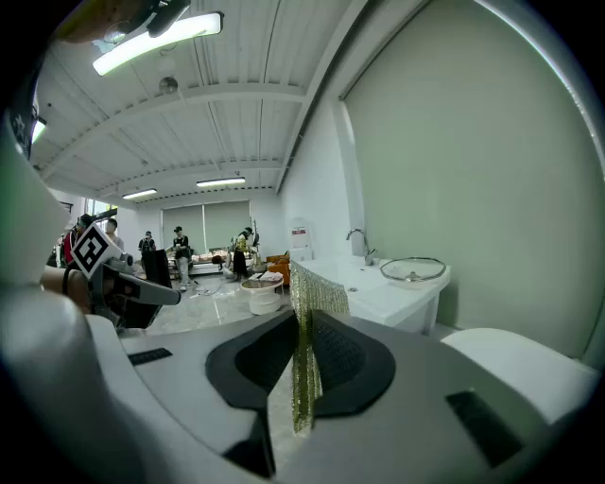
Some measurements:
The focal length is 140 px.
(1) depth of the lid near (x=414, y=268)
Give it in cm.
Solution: About 67.7 centimetres
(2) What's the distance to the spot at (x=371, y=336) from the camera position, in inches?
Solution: About 2.5 inches
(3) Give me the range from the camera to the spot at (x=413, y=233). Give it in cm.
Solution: About 80.9 centimetres
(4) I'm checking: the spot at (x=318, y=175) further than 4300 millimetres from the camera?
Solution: No
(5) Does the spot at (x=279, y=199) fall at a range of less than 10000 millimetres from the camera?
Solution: Yes
